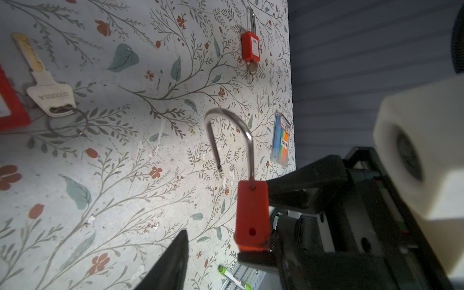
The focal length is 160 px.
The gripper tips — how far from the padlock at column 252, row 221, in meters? 0.016 meters.
